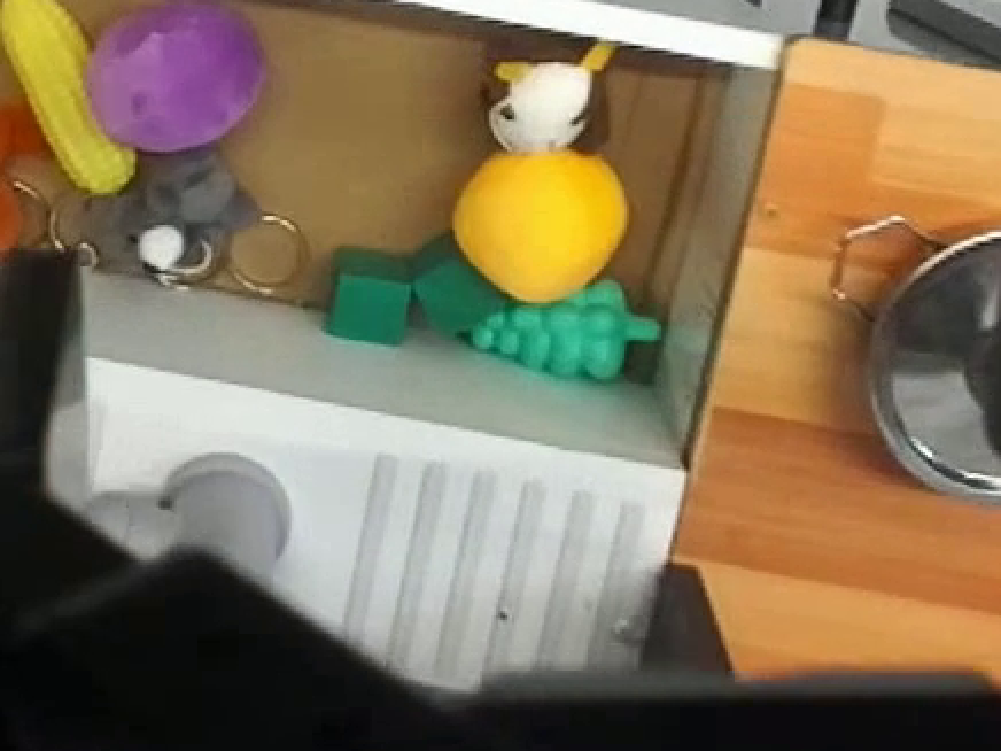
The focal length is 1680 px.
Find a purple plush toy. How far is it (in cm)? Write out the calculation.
Location: (177, 53)
Endpoints: (92, 102), (261, 50)
Size in pixels = sqrt((261 - 92)^2 + (102 - 50)^2) = 177 px
Real size: about 6.7 cm
Distance = focal length * real size / size in pixels = 1680 * 6.7 / 177 = 63.6 cm
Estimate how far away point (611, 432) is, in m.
0.627
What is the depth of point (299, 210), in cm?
69.4
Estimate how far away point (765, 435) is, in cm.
60.0
